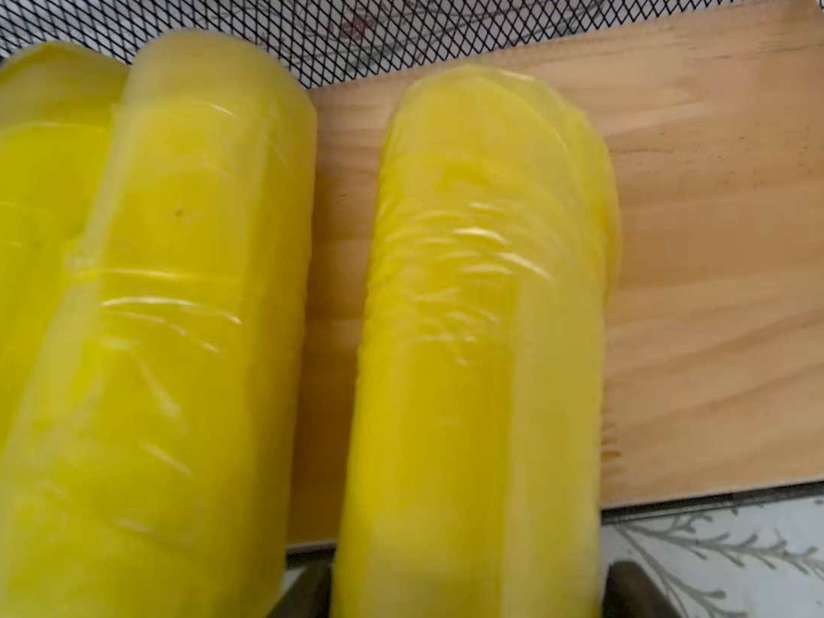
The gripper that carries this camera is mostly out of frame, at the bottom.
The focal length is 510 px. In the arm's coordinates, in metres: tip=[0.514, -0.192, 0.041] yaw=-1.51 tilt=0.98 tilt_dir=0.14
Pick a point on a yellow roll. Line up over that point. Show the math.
Yellow roll: at (483, 326)
Spot straight below the gripper: (483, 591)
Error right in the picture ~ 0.004 m
Error up in the picture ~ 0.037 m
Picture right, in the arm's axes = (cos(yaw), sin(yaw)) = (cos(-1.51), sin(-1.51)) = (0.061, -0.998)
Picture up, in the arm's axes = (-sin(yaw), cos(yaw)) = (0.998, 0.061)
Move = error right * picture right + error up * picture up = 0.004 * (0.061, -0.998) + 0.037 * (0.998, 0.061) = (0.037, -0.002) m
New position = tip + move = (0.514, -0.192) + (0.037, -0.002) = (0.551, -0.194) m
Distance to move = sqrt(0.037**2 + (-0.002)**2) = 0.037 m
Lined up before moving (within 0.02 m)? 0.037 >= 0.02, so no
